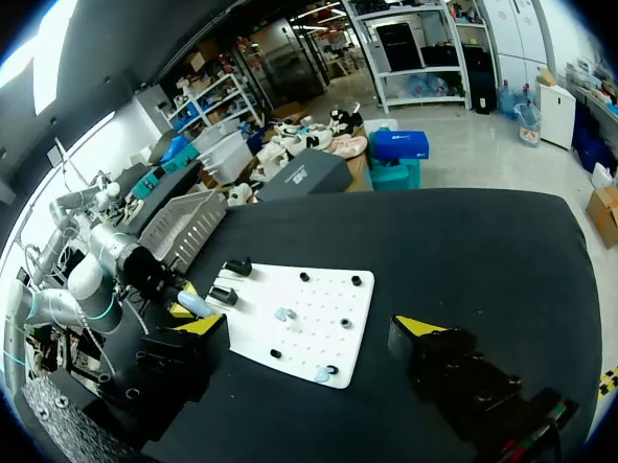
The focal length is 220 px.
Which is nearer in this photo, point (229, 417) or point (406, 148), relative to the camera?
point (229, 417)

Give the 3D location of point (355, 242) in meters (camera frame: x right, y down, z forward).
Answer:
(0.073, 0.018, 0.344)

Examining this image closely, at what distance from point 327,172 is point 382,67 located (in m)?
2.512

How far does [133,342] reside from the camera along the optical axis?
392mm

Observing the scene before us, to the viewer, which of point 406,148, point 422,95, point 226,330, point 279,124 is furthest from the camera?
point 422,95

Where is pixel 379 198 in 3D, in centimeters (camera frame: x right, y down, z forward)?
(13.0, -6.3, 39.2)

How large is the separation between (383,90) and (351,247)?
2.938m

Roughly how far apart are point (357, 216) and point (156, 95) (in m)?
5.595

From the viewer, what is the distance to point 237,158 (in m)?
1.793

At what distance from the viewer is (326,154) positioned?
846mm

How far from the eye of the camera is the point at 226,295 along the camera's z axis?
33.6 centimetres

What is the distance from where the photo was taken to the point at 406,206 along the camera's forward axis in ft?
1.154

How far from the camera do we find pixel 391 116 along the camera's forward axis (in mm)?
2425

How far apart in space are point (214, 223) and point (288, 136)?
802 millimetres

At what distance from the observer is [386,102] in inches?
97.27

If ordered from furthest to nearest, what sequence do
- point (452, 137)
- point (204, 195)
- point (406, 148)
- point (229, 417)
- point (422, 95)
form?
point (422, 95) > point (452, 137) > point (406, 148) > point (204, 195) > point (229, 417)

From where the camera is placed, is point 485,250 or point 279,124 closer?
point 485,250

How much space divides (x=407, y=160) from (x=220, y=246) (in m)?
1.145

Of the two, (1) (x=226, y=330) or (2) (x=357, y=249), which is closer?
(1) (x=226, y=330)

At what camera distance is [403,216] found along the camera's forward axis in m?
0.340

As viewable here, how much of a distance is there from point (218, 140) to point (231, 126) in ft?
2.497

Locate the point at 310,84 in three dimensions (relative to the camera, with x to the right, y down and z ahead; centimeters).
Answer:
(2.0, -338.2, 424.1)

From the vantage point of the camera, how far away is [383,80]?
7.680 feet
